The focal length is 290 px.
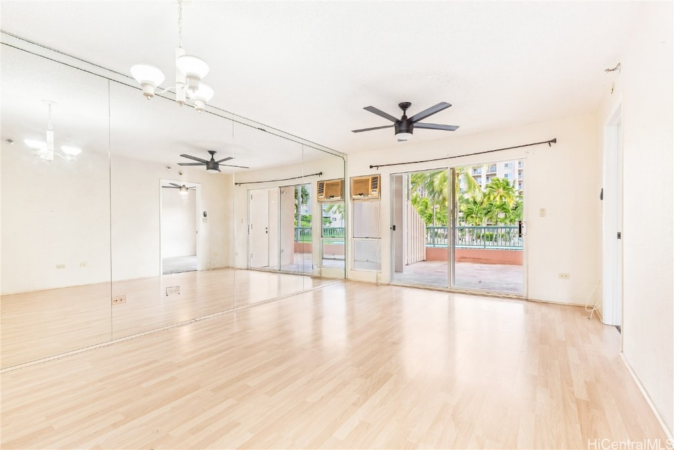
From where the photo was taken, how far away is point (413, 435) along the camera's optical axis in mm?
1586

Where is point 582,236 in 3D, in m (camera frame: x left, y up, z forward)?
(-3.53, -0.17, 4.23)

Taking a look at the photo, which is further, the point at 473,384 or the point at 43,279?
the point at 43,279

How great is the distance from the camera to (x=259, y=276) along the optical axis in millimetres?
5008

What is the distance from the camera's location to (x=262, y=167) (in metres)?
5.03

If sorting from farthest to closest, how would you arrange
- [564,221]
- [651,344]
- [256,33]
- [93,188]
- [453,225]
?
[453,225] > [564,221] > [93,188] > [256,33] > [651,344]

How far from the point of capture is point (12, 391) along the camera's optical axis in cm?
205

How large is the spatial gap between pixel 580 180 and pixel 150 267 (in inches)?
233

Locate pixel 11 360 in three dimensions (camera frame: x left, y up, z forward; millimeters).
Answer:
(2678, -1116, 2420)

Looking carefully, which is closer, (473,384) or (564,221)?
(473,384)

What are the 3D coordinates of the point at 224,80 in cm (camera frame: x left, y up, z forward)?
(120, 155, 314)

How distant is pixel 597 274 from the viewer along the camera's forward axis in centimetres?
399

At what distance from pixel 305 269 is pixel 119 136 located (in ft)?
12.0

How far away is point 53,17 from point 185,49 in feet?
2.83

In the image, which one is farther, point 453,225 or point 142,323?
point 453,225

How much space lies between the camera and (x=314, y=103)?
12.4ft

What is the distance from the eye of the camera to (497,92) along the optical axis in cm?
348

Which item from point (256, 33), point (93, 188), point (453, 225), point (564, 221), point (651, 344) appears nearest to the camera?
point (651, 344)

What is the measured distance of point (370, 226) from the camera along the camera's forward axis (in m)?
6.27

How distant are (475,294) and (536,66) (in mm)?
3448

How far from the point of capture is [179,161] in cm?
392

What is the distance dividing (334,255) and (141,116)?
4.21 meters

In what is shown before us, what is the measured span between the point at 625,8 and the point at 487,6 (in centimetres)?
99
